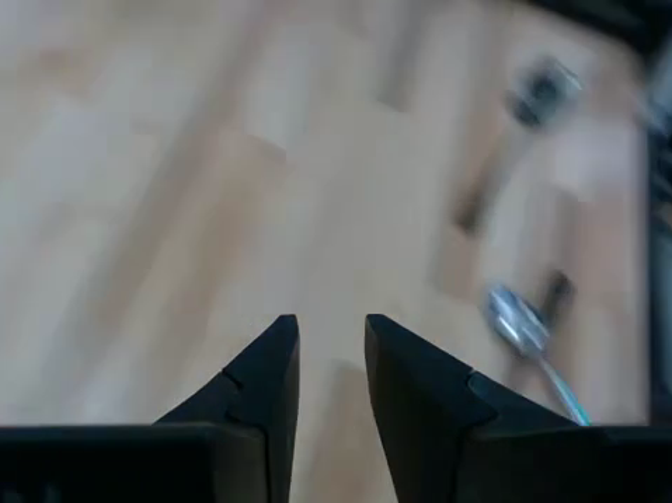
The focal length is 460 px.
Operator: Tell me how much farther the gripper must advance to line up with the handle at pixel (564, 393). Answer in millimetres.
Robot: 173 millimetres
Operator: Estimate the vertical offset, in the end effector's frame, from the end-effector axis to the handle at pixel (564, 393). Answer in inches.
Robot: down 5.7 inches
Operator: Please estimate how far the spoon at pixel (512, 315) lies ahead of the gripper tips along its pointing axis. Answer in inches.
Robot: 8.1 inches
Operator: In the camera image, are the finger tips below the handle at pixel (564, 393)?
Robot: no
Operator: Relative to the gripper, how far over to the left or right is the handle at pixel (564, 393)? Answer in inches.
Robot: right 7.3 inches
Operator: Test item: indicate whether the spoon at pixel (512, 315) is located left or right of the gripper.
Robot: right
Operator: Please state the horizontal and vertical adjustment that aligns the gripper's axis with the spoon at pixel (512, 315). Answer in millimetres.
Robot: right 154 millimetres, down 101 millimetres
